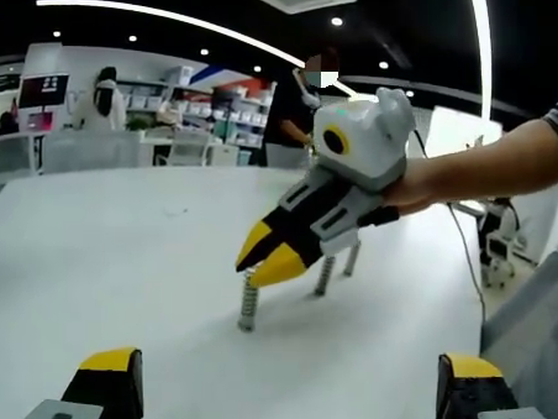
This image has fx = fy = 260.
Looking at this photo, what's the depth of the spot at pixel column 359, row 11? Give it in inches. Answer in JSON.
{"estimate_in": 106}
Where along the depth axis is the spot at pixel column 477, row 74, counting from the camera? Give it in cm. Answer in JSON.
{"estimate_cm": 292}
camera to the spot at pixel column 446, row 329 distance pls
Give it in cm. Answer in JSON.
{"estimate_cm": 27}
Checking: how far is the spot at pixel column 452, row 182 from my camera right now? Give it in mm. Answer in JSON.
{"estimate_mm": 223}
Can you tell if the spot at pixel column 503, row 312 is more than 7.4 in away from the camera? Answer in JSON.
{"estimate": true}
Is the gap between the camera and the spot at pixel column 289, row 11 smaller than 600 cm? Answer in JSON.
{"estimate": true}
